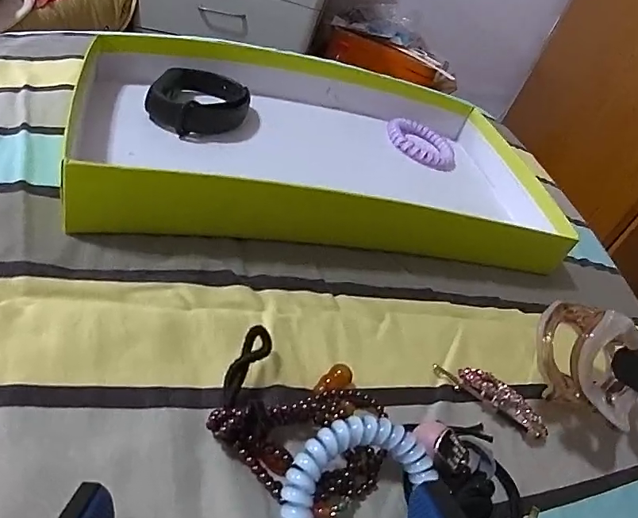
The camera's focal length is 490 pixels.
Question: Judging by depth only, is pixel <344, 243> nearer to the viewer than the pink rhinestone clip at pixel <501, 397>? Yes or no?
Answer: No.

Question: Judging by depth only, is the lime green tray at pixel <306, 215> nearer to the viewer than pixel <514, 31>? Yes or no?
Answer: Yes.

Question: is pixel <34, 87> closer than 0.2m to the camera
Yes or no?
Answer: No.

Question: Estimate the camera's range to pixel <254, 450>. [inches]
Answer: 5.4in.

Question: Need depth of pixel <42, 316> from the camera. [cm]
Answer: 14.6cm.

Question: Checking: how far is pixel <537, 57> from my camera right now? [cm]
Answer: 131.8cm.

